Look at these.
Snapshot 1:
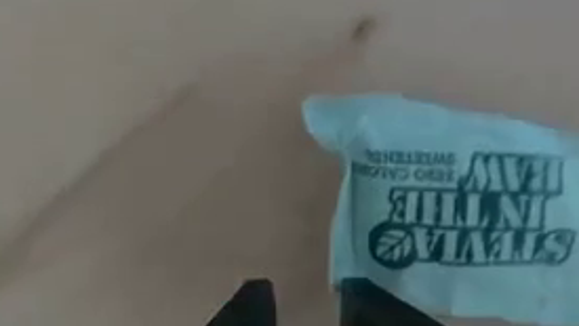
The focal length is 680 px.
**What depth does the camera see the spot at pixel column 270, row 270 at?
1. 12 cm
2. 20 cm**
1.

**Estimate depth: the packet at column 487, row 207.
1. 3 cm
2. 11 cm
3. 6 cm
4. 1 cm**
2.

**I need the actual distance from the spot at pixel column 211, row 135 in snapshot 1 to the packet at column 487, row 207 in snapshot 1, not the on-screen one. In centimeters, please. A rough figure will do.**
5 cm

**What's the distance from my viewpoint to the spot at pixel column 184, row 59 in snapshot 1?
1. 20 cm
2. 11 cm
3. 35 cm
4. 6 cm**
2.

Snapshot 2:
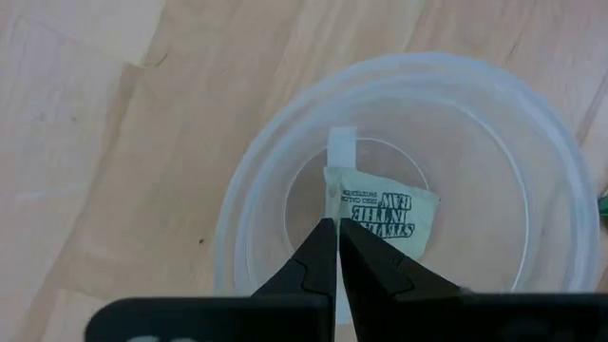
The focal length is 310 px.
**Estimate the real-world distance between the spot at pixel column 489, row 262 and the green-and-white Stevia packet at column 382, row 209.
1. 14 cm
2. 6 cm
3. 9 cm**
2.

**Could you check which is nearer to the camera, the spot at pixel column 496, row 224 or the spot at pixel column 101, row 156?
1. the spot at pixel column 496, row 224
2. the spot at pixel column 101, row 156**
2.

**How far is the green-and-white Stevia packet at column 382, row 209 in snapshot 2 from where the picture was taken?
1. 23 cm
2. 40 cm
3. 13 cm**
3.

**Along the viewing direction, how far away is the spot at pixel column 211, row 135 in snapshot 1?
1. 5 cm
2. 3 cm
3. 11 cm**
3.

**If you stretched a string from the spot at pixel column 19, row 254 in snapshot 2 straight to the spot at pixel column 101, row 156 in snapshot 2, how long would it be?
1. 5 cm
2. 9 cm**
1.

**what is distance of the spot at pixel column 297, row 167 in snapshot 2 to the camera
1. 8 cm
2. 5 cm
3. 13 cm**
3.

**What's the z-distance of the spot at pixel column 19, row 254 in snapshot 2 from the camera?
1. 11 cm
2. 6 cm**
1.

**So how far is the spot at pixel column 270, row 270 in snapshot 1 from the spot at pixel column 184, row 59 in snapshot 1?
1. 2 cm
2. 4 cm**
2.

